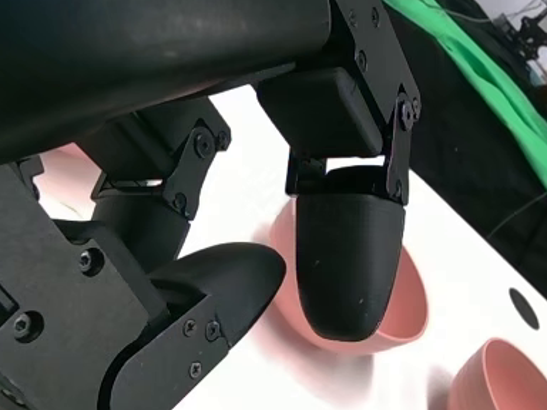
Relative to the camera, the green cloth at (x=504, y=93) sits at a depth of 92cm.
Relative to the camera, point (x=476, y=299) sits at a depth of 57cm.
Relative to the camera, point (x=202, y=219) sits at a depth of 35cm.
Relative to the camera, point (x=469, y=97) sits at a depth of 84cm.
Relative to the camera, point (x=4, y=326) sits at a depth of 8cm.
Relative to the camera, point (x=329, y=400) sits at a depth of 33cm.
